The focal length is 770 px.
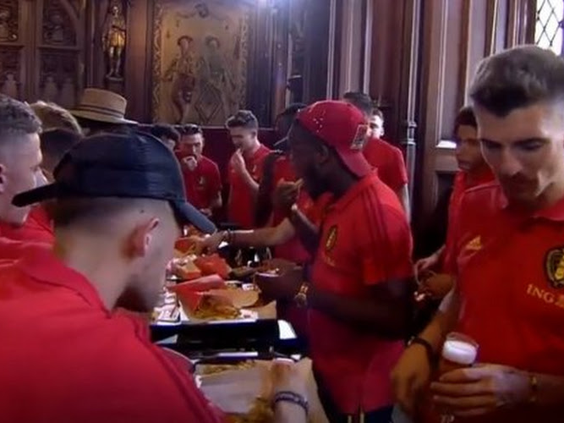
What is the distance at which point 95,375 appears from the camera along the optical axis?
3.30ft

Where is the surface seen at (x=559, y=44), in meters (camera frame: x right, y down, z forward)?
(1.38, -0.83, 3.86)

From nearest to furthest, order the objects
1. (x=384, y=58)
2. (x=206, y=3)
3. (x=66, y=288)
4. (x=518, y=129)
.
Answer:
(x=66, y=288) < (x=518, y=129) < (x=384, y=58) < (x=206, y=3)

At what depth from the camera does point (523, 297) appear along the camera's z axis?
1529 mm

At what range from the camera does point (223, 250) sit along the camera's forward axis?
420 centimetres

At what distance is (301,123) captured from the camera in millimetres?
2496

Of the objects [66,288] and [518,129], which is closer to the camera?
[66,288]

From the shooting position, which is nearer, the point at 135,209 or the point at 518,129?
the point at 135,209

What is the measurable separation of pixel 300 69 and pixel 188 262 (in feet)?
13.3

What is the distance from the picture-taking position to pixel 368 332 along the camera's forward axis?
2.24 meters

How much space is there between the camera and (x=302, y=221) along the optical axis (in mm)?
2914

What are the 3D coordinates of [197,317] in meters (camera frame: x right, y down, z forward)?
(-0.29, 0.36, 2.63)

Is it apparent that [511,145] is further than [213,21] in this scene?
No

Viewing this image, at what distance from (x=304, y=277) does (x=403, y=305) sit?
1.47 ft

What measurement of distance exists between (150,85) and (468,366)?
30.5ft

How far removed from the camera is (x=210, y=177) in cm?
643

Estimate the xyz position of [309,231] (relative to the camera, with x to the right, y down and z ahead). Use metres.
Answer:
(0.10, 0.07, 2.90)

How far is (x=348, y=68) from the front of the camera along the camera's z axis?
595cm

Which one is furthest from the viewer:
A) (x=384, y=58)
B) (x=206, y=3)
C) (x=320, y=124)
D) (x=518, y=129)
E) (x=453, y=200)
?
(x=206, y=3)

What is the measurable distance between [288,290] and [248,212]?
10.0 feet

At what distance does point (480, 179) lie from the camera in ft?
10.6

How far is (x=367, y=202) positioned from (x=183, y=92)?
27.5 ft

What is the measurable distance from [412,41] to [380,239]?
3243mm
